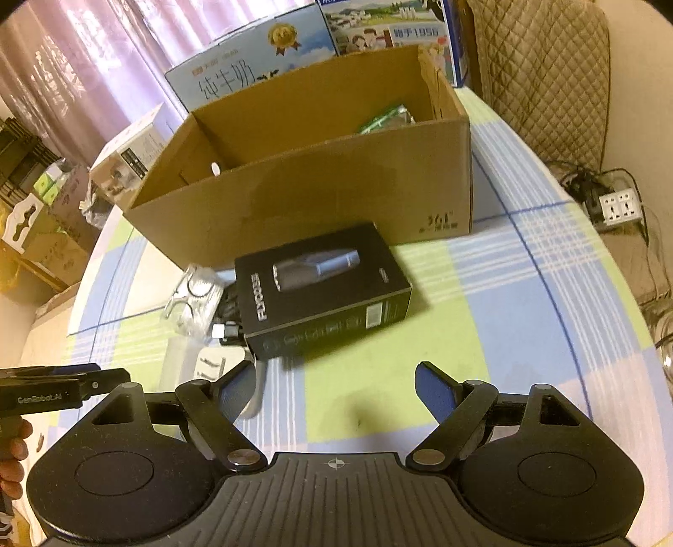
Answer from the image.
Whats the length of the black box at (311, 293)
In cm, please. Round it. 12
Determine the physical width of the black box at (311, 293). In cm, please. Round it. 9
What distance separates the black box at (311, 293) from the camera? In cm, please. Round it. 23
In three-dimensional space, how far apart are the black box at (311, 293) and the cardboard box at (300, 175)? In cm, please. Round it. 9
